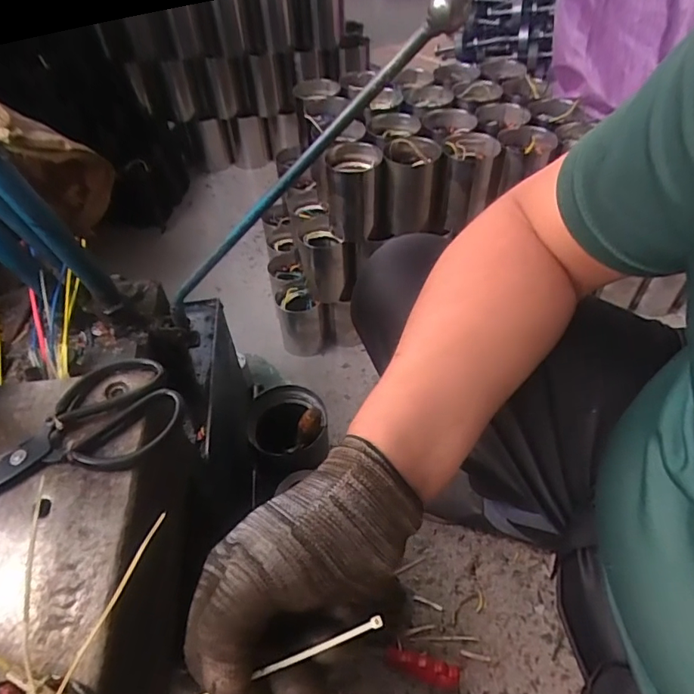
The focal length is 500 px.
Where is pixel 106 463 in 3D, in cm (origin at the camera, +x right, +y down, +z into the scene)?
(-17.8, 8.6, 36.8)

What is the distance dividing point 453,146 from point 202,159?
102.1 cm

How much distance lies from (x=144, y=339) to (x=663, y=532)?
1.730 ft

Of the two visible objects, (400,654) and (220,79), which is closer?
(400,654)

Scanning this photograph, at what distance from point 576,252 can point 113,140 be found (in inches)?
49.57

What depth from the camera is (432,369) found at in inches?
12.28

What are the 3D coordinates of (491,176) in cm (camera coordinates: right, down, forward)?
(22.4, -26.6, 77.6)

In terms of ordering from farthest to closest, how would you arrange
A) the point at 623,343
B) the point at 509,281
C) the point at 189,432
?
the point at 189,432 > the point at 623,343 > the point at 509,281

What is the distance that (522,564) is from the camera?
744mm

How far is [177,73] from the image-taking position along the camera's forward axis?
1377mm

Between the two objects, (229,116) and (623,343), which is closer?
(623,343)

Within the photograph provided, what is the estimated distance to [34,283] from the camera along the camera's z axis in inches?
20.55

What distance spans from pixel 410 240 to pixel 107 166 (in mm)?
773

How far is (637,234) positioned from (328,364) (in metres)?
0.756

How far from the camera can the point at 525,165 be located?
773 mm

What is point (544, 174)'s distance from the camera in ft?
1.217

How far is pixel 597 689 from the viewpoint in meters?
0.338

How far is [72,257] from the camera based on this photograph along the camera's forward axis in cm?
50.8

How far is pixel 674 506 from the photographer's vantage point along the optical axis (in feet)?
0.928

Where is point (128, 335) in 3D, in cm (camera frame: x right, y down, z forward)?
(-25.8, -1.4, 58.5)

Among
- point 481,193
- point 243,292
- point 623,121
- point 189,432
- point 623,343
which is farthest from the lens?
point 243,292

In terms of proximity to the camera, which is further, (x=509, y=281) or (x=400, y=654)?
(x=400, y=654)

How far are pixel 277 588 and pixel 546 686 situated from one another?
594 mm
